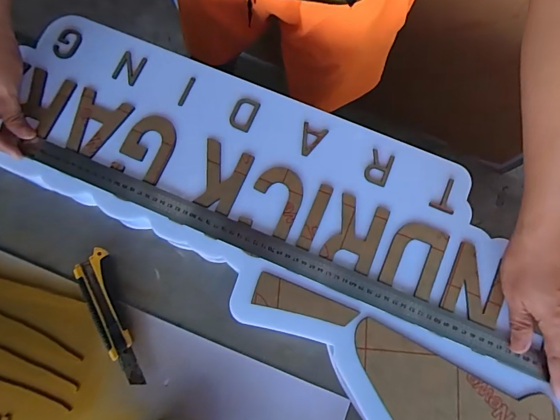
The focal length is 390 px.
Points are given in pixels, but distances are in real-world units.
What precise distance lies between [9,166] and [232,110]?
286 millimetres

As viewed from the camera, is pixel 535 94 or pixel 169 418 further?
pixel 169 418

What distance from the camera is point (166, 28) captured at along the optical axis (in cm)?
146.7

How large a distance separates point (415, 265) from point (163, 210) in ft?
0.979

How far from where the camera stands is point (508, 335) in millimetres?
433

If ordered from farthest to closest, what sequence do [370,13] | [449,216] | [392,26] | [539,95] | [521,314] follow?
[392,26], [370,13], [449,216], [521,314], [539,95]

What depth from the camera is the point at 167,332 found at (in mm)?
487

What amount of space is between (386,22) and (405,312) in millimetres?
424

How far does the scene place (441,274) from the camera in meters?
0.447

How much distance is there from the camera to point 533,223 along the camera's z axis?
0.380 m

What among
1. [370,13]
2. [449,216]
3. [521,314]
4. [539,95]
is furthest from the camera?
[370,13]

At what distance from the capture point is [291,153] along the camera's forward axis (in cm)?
47.9

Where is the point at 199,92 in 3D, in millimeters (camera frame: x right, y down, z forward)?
(-102, -148, 495)

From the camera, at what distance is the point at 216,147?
1.578 feet

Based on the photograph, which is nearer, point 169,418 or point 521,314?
point 521,314

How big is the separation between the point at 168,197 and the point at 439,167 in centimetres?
32.6

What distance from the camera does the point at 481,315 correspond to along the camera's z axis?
43.6 cm

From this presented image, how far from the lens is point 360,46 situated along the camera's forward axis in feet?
2.029

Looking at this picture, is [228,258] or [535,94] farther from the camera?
[228,258]

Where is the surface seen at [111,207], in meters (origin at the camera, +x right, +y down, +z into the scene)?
(-0.198, -0.003, 0.462)

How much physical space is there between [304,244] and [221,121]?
0.184m

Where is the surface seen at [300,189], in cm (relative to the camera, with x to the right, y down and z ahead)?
(2.5, -2.4, 46.9)

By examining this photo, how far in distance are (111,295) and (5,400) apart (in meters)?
0.176
